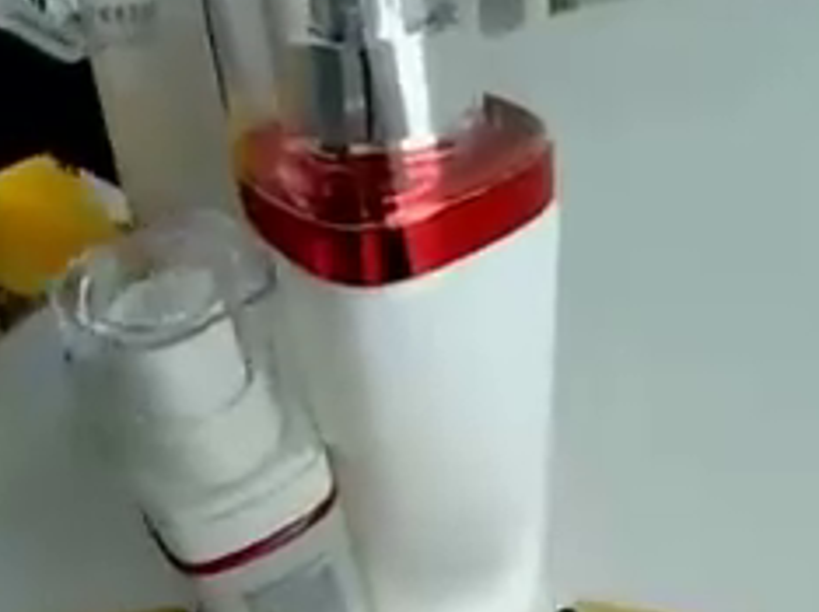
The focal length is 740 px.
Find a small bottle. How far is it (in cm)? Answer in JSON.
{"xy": [159, 309], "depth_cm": 8.7}
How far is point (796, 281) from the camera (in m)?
0.266
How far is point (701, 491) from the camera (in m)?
0.194
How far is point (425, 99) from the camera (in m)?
0.087
